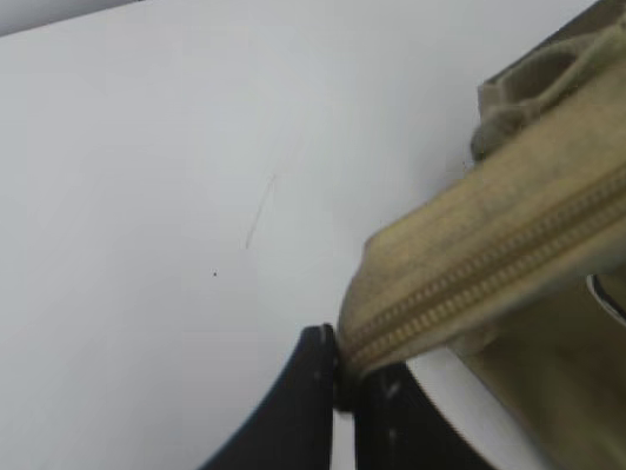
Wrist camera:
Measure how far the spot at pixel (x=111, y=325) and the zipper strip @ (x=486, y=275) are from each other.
Approx. 0.252 metres.
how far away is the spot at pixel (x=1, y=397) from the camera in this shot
Approx. 0.289 metres.
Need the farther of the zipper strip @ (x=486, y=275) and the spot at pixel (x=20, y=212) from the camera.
The spot at pixel (x=20, y=212).
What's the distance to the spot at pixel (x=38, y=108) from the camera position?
Approx. 0.385 metres.
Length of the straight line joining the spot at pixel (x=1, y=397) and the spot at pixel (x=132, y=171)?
Approx. 0.139 metres.
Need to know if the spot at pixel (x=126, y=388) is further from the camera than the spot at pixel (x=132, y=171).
No.
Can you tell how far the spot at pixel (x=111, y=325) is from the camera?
Approx. 0.303 metres.
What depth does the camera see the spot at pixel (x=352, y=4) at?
Approx. 0.415 metres.
